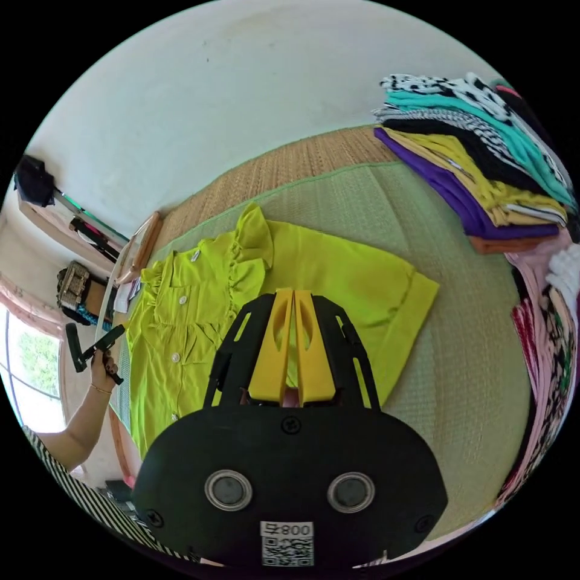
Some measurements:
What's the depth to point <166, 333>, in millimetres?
Approximately 353 mm.
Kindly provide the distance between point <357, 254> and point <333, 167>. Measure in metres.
About 0.257 m.
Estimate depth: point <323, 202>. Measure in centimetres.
Around 29.5 cm.
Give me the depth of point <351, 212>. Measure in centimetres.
The depth is 26.1 cm.
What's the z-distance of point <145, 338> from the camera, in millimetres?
Around 383 mm.
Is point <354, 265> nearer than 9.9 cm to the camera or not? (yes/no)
No
